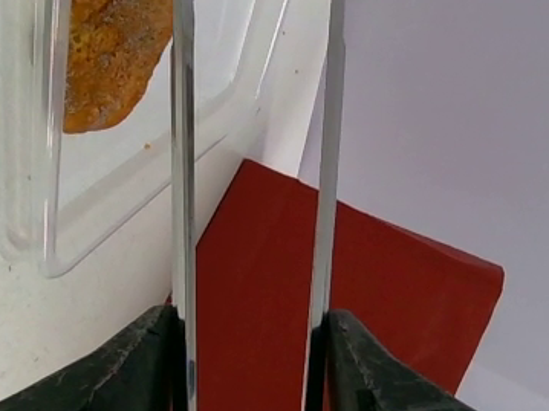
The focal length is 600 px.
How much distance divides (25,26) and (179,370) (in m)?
0.141

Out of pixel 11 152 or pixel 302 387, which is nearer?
pixel 11 152

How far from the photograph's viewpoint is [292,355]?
1.712 feet

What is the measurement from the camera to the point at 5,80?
0.719 ft

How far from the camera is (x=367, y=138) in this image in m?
0.778

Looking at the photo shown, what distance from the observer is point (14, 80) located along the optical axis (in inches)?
8.80

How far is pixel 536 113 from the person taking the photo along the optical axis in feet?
2.030

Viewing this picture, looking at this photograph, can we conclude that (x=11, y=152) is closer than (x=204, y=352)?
Yes

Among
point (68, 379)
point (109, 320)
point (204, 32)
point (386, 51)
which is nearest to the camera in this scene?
point (68, 379)

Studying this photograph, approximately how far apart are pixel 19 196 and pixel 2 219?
12mm

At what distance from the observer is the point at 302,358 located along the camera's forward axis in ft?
1.706

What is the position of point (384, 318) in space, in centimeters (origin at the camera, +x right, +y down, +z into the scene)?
(9.7, 10.0, 52.2)

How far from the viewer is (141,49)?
23.9 cm

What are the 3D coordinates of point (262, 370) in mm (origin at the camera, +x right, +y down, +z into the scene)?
(-11, 146, 522)

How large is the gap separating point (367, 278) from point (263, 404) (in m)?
0.144

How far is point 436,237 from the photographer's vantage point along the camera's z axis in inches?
34.17

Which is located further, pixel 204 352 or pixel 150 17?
pixel 204 352

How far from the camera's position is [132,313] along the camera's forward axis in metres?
0.478

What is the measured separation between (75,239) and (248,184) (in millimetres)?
258

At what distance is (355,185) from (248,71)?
429 mm

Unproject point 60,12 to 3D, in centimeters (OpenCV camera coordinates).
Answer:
(-7.7, -6.9, 22.1)

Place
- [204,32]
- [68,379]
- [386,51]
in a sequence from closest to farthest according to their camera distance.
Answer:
[68,379]
[204,32]
[386,51]

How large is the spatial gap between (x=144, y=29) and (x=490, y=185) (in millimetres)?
590
